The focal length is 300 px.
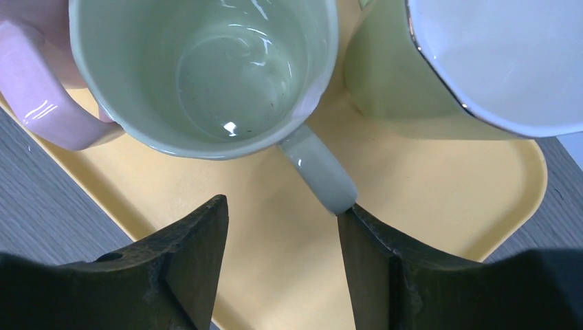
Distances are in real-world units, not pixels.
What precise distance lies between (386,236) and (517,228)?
15.2 cm

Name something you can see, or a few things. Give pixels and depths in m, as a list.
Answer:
- yellow-orange tray [275, 275]: 0.190 m
- pink cup [42, 96]: 0.085 m
- light green cup [206, 69]: 0.169 m

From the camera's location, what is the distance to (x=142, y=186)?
7.17 inches

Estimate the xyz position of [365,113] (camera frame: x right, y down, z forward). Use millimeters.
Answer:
(45, -33, 174)

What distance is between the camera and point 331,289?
0.632 feet

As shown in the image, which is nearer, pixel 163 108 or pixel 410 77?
pixel 410 77

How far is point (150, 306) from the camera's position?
0.07 metres

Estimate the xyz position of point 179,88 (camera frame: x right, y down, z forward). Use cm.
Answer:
(-6.0, -4.4, 16.3)

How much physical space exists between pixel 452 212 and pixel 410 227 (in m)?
0.03

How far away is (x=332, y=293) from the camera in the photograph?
0.632ft

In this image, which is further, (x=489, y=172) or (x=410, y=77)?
(x=489, y=172)

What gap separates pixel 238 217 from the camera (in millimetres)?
187

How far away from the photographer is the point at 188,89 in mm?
167

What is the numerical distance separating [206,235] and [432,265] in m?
0.07

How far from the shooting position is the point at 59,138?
9.3 cm

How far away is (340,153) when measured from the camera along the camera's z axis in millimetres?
189

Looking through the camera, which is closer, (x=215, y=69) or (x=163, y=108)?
(x=163, y=108)

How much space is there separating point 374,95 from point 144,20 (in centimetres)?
10.1
